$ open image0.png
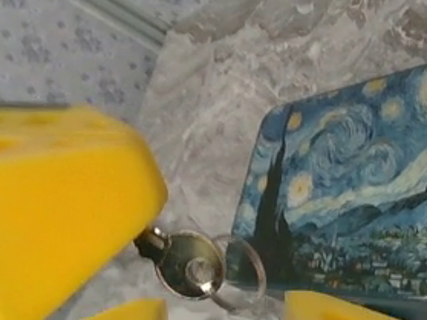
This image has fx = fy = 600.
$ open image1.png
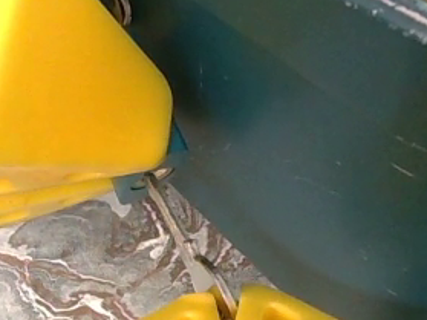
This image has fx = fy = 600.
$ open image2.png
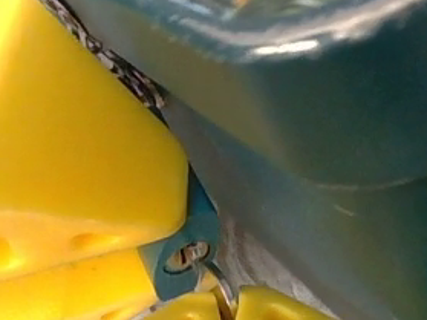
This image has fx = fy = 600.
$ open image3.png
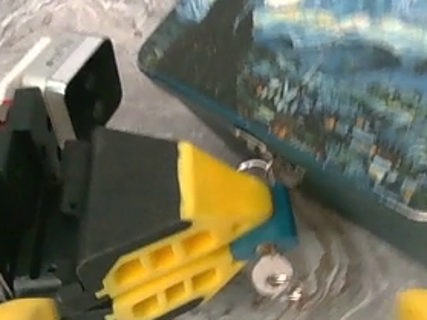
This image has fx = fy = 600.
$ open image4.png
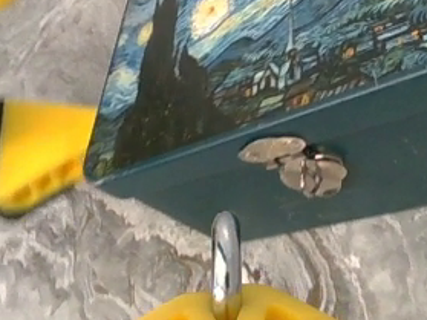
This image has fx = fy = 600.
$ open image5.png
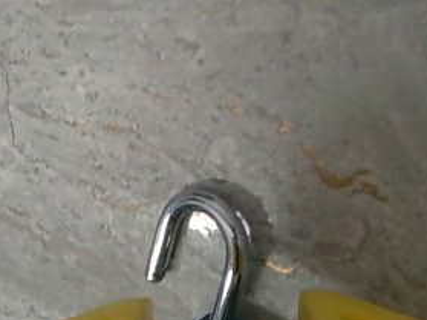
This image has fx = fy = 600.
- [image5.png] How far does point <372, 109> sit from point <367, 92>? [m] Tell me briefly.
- Approximately 0.003 metres.
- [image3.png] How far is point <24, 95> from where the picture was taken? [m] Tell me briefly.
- Maybe 0.214 metres.
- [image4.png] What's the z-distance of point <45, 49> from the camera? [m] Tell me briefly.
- Depth: 0.540 metres.
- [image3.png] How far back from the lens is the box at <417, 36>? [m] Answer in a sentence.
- It's about 0.191 metres away.
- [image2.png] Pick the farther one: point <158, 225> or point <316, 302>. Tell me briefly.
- Probably point <316, 302>.
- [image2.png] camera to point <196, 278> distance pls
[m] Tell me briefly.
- Roughly 0.106 metres.
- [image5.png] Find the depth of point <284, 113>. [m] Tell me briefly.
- 0.102 metres from the camera.
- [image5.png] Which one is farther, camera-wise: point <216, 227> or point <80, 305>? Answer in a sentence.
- I'd go with point <80, 305>.
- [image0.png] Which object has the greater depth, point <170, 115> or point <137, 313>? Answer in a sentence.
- The more distant is point <170, 115>.
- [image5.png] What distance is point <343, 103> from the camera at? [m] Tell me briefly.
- 0.096 metres.
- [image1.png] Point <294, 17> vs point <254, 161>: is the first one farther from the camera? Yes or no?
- No
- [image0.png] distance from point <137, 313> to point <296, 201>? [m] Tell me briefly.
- About 0.290 metres, straight-line.
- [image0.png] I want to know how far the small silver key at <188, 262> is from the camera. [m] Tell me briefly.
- Depth: 0.114 metres.
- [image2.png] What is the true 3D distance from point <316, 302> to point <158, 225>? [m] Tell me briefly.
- Around 0.083 metres.
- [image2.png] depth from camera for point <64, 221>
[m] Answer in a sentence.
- It's roughly 0.074 metres from the lens.
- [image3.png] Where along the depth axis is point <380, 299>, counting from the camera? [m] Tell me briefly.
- 0.236 metres from the camera.
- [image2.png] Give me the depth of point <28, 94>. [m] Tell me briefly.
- Roughly 0.074 metres.
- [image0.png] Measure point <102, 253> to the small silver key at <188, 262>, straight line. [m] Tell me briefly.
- Looks like 0.017 metres.
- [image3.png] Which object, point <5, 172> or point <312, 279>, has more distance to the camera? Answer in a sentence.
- I'd go with point <312, 279>.
